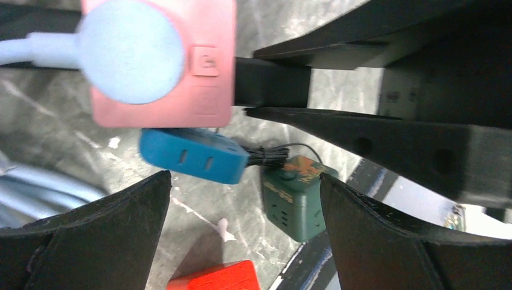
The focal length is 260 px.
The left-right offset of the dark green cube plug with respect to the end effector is 1.5 inches to the right.
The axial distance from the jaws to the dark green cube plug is 1.7 inches.
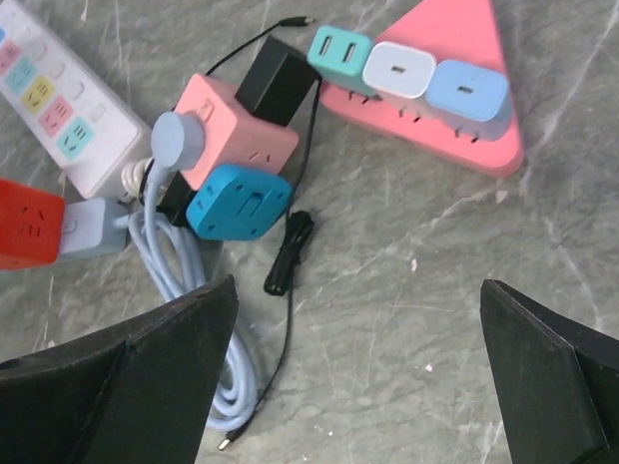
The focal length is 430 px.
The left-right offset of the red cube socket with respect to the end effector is 10.8 inches to the left.
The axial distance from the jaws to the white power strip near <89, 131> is 9.3 inches.
